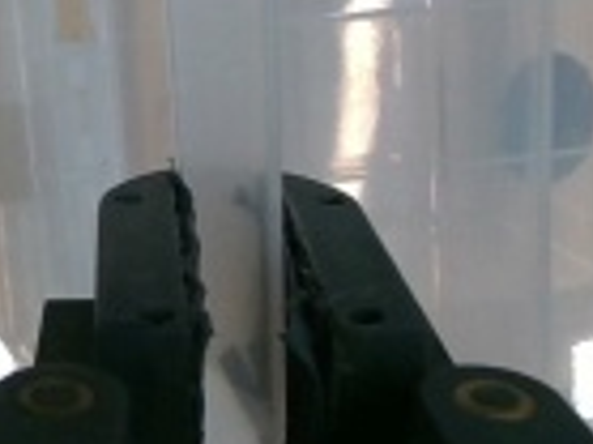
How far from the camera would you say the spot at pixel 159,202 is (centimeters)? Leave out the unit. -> 10.3
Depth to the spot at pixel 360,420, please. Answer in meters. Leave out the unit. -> 0.080
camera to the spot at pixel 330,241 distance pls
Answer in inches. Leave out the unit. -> 3.7
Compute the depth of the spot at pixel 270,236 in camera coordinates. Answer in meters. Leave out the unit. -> 0.098
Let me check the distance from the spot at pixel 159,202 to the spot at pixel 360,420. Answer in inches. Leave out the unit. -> 1.4
